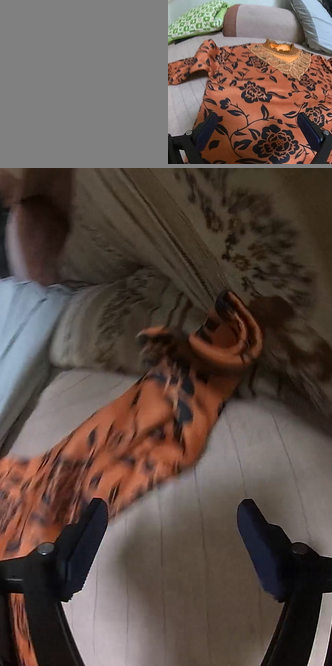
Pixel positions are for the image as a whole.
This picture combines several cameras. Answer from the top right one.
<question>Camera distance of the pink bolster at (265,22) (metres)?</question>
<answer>0.474 metres.</answer>
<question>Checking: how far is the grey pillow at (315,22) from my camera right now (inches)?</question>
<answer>13.6 inches.</answer>
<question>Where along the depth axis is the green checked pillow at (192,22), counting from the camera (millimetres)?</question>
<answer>404 millimetres.</answer>
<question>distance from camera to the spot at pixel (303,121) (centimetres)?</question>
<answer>8.5 centimetres.</answer>
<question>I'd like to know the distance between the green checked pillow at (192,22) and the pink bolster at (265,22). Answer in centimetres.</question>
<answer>45.0 centimetres.</answer>
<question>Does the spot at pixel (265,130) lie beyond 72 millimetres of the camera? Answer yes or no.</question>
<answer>Yes.</answer>
